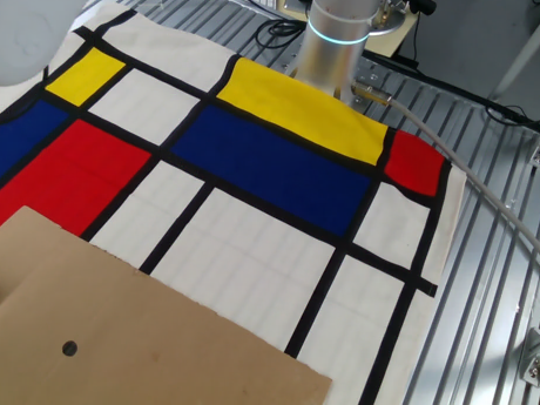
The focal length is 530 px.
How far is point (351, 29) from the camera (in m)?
0.996
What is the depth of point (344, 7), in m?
0.960
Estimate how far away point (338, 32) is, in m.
1.002
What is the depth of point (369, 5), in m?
0.960
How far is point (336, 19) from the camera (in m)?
0.984
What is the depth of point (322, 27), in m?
1.014
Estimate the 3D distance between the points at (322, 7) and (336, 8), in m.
0.032
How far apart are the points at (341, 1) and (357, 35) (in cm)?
8.4
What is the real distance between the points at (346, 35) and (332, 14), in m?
0.051
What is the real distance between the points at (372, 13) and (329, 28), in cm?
8.2
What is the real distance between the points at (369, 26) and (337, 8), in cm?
8.2
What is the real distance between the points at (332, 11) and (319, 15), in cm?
3.5
